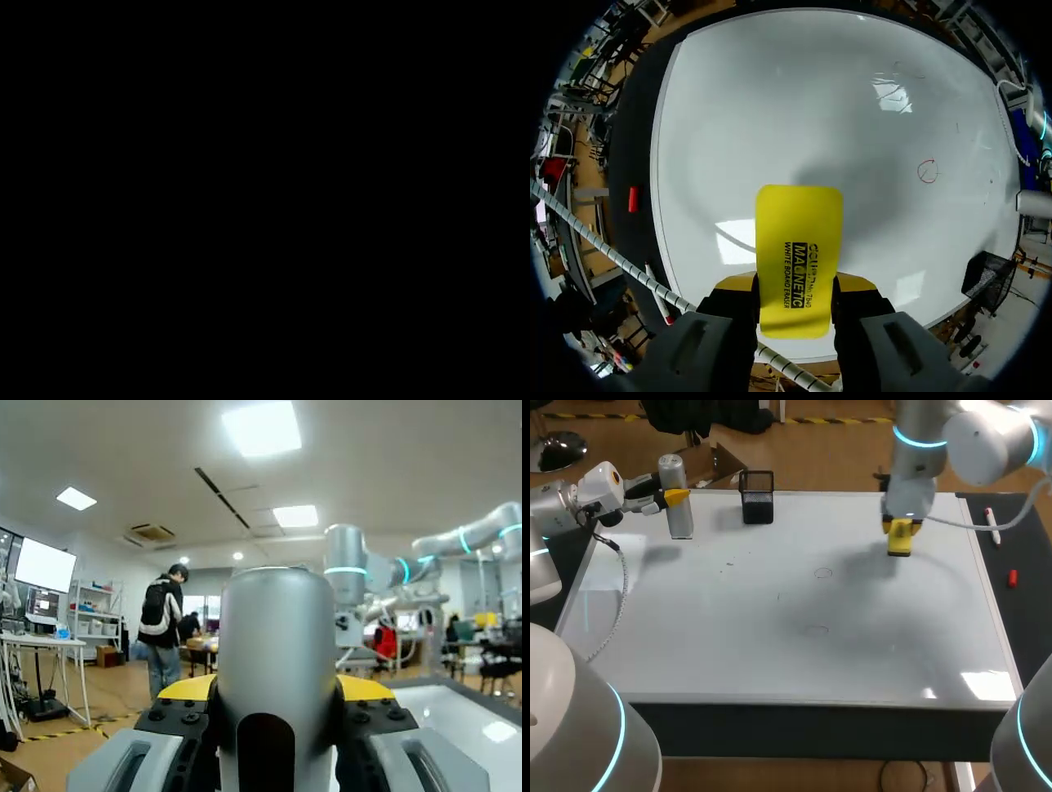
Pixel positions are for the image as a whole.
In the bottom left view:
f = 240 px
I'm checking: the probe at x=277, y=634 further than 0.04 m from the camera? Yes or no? yes
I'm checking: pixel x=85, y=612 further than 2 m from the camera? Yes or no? yes
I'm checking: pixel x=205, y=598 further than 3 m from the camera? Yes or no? yes
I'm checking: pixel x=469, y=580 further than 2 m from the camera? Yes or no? yes
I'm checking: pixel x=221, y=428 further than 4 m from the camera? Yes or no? no
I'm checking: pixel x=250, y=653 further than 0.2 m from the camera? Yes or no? no
